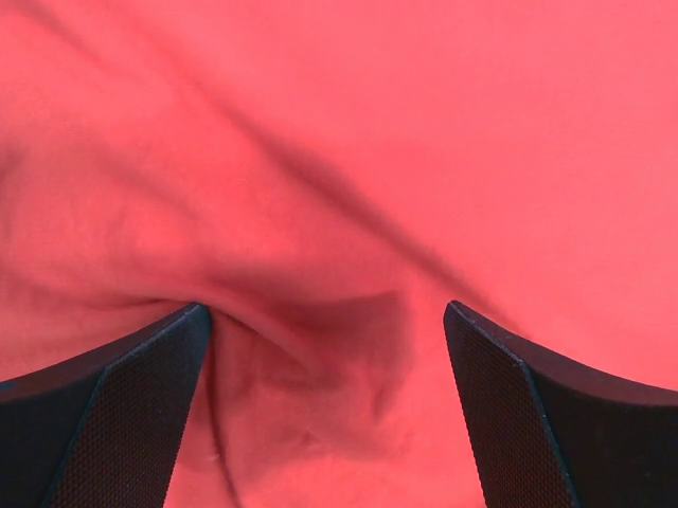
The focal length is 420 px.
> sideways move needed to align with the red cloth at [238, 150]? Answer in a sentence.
For the fingers to line up with the red cloth at [238, 150], the hand should shift 0.03 m left.
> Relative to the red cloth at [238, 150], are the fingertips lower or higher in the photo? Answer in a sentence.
The fingertips are lower in the photo.
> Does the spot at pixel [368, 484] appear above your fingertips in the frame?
No.
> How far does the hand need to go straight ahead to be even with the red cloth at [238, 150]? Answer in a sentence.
Along the tool axis, the red cloth at [238, 150] sits beyond the tool tip by 0.04 m.
